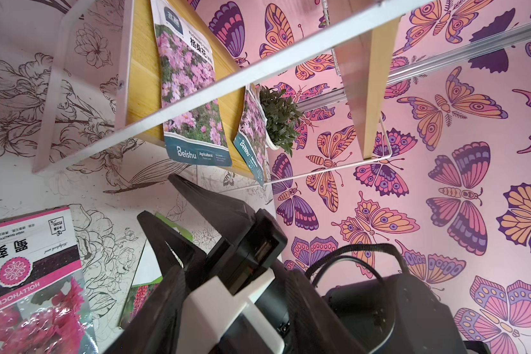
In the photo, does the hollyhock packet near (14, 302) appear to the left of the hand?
Yes

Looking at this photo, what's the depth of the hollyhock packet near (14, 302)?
201 millimeters

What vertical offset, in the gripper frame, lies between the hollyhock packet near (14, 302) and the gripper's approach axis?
Down 116 millimeters

